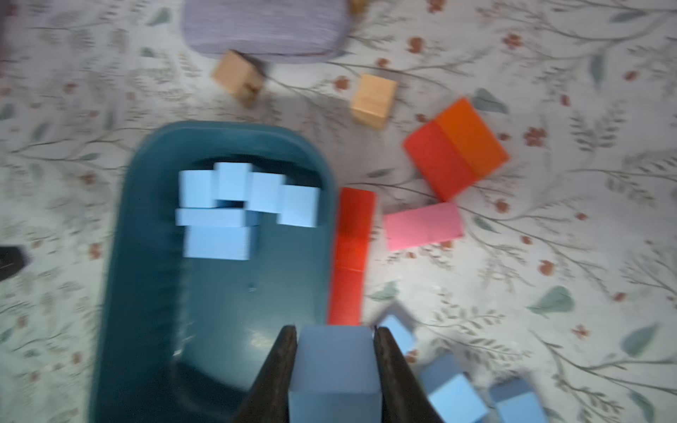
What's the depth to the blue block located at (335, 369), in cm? Measured from the camera, the blue block located at (335, 369) is 7.4 centimetres away.
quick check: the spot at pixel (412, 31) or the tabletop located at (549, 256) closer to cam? Between the spot at pixel (412, 31) and the tabletop located at (549, 256), the one that comes first in depth is the tabletop located at (549, 256).
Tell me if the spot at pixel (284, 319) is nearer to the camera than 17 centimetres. No
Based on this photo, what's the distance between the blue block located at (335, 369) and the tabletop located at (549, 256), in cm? The tabletop located at (549, 256) lies at a distance from the blue block located at (335, 369) of about 20.9 centimetres.
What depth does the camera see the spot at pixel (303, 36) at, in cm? The camera sees the spot at pixel (303, 36) at a depth of 20.0 centimetres.
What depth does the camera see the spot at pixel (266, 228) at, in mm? In camera coordinates, the spot at pixel (266, 228) has a depth of 226 millimetres.
